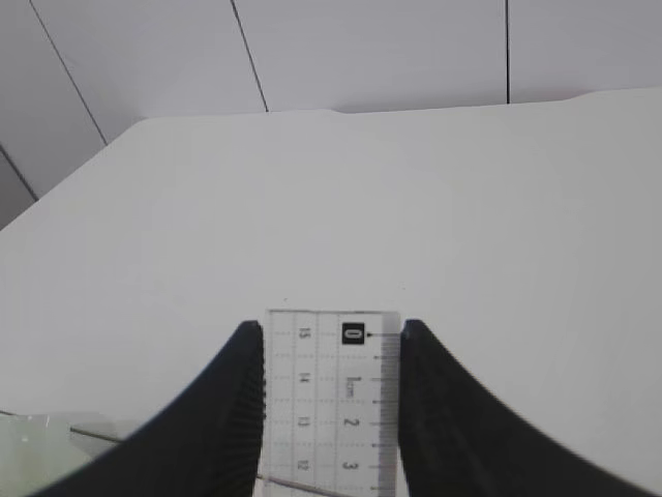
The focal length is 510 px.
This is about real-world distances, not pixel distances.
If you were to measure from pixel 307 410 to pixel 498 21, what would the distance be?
27.29 inches

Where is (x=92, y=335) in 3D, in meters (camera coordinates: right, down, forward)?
(-0.250, 0.112, 0.533)

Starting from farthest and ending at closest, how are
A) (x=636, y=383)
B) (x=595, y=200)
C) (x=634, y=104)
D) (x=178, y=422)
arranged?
(x=634, y=104)
(x=595, y=200)
(x=636, y=383)
(x=178, y=422)

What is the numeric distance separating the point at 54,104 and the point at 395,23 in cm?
75.0

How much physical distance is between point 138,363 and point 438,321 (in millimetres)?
283

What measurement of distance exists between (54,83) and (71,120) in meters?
0.085

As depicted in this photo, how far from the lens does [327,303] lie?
19.29 inches

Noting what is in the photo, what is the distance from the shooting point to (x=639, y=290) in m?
0.420

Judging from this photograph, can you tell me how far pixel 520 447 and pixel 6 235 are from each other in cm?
85.8

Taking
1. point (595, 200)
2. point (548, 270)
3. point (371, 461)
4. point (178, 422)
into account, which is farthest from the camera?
point (595, 200)

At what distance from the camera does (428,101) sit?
79.6 cm

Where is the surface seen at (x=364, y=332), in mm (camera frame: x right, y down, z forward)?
(7, 24, 117)

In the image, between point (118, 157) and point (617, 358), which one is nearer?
point (617, 358)

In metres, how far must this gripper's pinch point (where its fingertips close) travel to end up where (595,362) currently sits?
0.329

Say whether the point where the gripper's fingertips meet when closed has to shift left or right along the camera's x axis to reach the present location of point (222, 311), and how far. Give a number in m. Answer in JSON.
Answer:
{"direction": "left", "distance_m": 0.110}

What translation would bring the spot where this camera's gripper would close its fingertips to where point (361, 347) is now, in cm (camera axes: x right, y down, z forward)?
(0.8, 0.2, -0.4)

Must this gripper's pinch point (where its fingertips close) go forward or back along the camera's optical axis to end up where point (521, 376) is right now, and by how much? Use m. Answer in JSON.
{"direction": "forward", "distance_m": 0.261}

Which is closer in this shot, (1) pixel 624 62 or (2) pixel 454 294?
(2) pixel 454 294

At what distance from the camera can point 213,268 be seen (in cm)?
57.7

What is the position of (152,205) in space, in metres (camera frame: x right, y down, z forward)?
(-0.259, -0.033, 0.732)

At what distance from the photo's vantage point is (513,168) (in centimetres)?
60.2

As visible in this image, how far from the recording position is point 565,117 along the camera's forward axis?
0.668 meters

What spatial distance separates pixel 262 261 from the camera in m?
0.567

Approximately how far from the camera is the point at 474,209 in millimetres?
556

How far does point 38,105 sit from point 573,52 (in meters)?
1.026

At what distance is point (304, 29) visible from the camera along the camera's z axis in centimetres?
78.4
